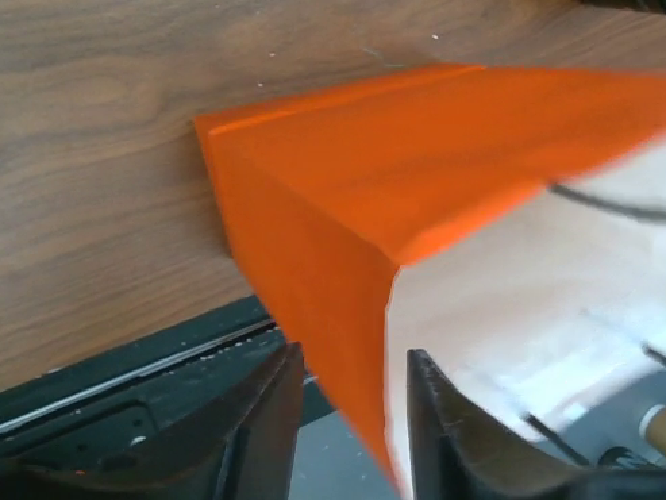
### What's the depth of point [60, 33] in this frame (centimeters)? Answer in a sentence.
The distance between the lens and point [60, 33] is 32.6 centimeters.

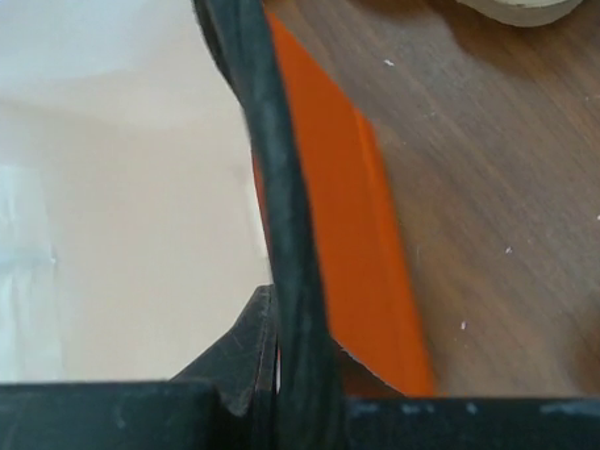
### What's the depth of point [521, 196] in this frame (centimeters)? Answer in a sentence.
The distance between the lens and point [521, 196] is 38.2 centimeters.

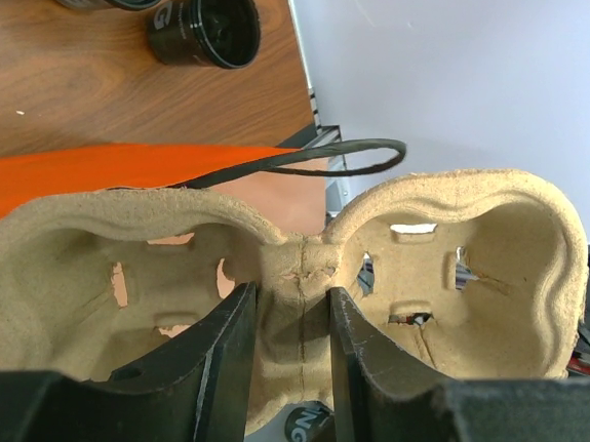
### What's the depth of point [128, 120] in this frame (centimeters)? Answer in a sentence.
The distance between the lens and point [128, 120] is 44.5 centimeters.

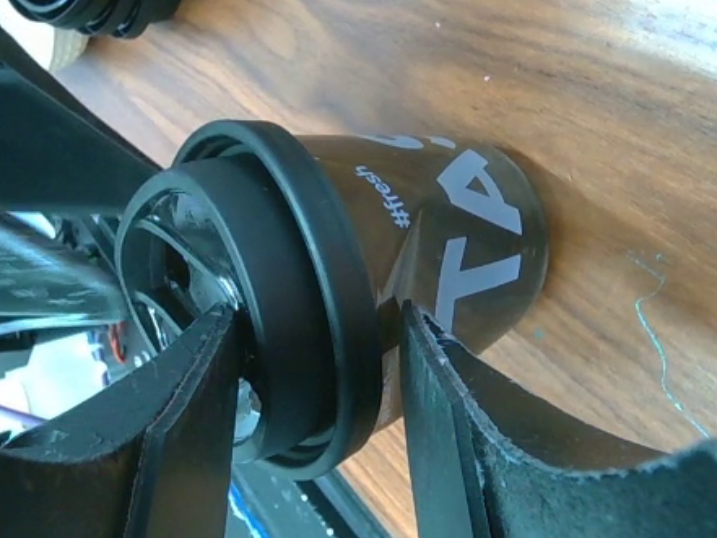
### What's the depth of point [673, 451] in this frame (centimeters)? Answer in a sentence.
The distance between the lens and point [673, 451] is 3.4 centimeters.

